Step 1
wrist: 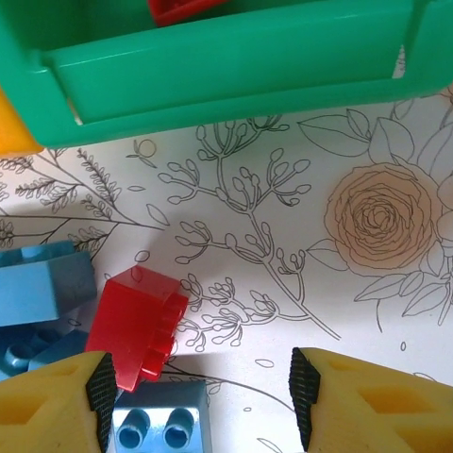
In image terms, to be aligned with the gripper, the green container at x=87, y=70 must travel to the right.
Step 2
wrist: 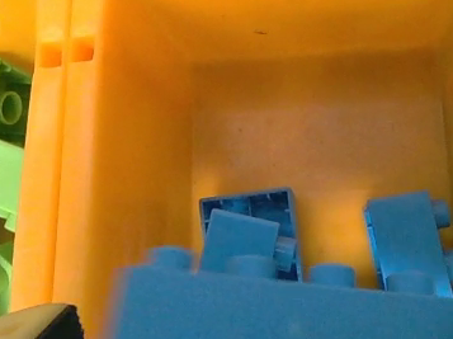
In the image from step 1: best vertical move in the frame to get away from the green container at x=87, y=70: down
